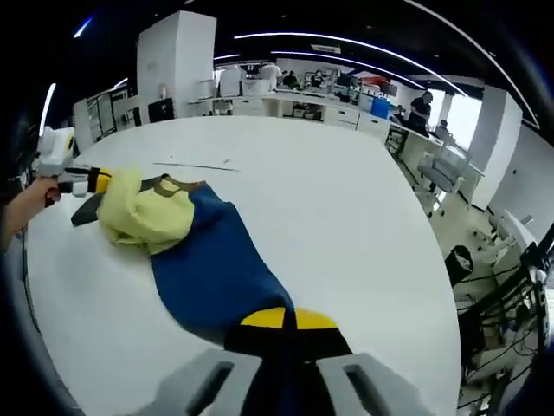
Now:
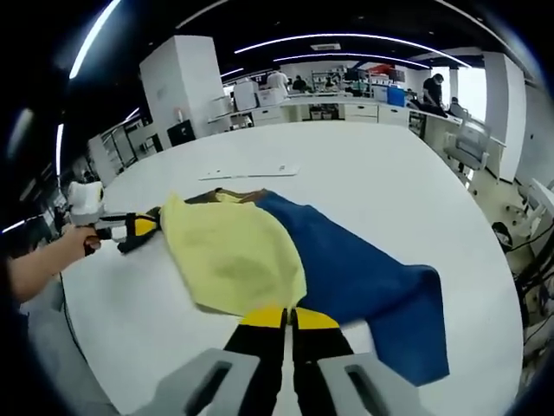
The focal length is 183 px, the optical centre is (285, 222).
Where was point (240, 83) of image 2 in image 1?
[228, 69]
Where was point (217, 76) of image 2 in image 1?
[210, 58]
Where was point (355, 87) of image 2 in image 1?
[344, 93]
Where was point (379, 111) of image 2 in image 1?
[359, 119]
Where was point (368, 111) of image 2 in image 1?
[348, 117]
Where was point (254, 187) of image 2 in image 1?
[196, 178]
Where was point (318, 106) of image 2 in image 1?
[302, 104]
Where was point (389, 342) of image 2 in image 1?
hidden
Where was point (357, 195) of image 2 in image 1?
[287, 198]
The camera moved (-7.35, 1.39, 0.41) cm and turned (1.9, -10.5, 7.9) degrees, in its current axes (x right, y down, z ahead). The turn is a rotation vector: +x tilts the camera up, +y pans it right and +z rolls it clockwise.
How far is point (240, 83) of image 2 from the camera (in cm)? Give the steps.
Same point in image 1: (228, 69)
Lens distortion: too large to triangulate
Depth ≈ 178.9 cm
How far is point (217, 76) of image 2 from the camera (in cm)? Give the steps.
Same point in image 1: (210, 58)
Lens distortion: too large to triangulate
Depth ≈ 228.9 cm
